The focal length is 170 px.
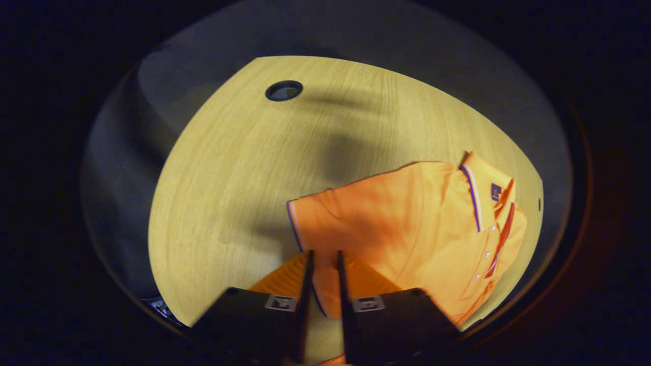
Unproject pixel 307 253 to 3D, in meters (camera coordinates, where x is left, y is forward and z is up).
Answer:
(0.016, 0.138, -0.070)

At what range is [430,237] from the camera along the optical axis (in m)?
0.146

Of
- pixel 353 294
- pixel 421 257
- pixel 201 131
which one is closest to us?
pixel 353 294

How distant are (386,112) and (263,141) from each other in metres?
0.168

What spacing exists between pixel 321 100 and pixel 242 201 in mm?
178

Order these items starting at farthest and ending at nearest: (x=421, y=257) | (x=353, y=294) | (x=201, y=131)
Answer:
(x=201, y=131) → (x=421, y=257) → (x=353, y=294)

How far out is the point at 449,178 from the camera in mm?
165

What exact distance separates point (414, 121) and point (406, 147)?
0.059 m

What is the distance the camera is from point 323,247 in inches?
5.83

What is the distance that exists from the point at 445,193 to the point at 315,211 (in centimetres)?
15.8

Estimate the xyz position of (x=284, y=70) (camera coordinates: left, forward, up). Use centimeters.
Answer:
(7.3, 21.6, 23.7)

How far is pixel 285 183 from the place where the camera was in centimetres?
16.5

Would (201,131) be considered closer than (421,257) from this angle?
No

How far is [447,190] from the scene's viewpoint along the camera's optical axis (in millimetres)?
161

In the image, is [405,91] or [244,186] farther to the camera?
[405,91]

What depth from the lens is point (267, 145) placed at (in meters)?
0.176

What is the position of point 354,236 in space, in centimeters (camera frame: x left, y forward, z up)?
(-2.9, 15.1, -5.6)

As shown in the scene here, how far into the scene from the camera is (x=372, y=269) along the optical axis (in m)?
0.108

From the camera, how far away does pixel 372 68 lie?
0.219m

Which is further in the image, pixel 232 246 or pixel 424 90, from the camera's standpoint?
pixel 424 90

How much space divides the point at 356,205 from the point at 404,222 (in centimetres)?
5.6

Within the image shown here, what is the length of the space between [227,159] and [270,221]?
0.336ft

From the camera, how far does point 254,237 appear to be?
5.88 inches
